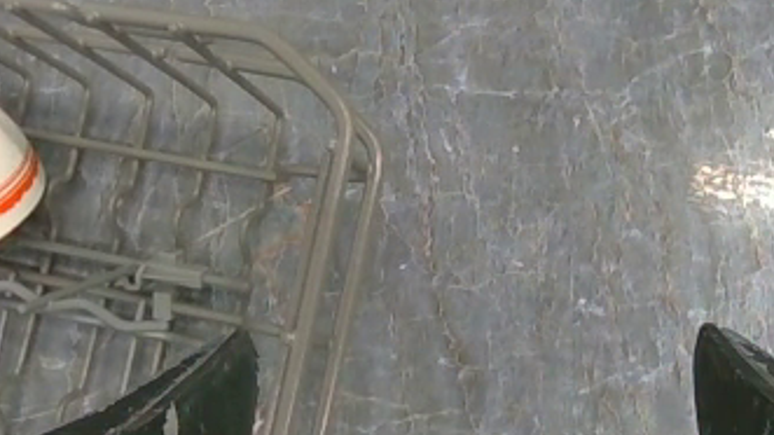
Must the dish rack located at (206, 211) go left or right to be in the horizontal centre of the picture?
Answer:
Right
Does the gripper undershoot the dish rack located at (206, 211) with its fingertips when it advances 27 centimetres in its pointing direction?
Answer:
No
